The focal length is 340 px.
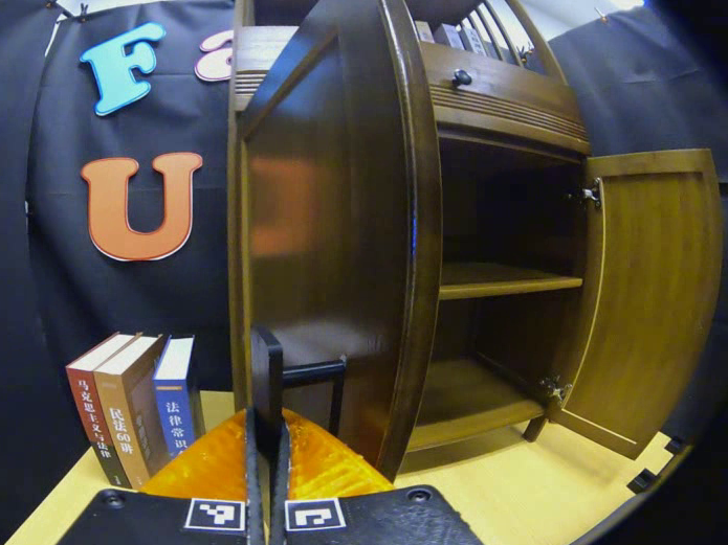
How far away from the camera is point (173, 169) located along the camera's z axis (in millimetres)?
661

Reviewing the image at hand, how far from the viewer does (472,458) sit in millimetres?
516

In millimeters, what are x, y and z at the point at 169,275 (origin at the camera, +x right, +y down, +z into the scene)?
(-452, 10, 687)

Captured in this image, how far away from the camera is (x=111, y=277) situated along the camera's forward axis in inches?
24.94

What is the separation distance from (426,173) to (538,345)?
0.61m

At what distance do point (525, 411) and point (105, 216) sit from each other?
1031 mm

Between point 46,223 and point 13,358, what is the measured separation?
0.40m

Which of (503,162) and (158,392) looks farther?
(503,162)

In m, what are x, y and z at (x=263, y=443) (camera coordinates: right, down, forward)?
(-0.035, 0.077, 0.112)

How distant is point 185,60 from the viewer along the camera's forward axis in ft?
2.07

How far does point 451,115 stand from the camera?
0.36 metres

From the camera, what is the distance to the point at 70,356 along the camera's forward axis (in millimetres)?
601

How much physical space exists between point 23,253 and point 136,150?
407mm

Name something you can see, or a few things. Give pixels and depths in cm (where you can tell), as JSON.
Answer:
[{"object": "pale wooden floor", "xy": [548, 501]}, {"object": "shoe cabinet", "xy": [506, 108], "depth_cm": 38.0}]

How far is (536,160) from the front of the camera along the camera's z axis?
47.2cm

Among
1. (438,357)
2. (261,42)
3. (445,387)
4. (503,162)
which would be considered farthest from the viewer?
(438,357)

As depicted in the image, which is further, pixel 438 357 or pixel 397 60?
pixel 438 357

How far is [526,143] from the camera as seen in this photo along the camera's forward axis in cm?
40.2
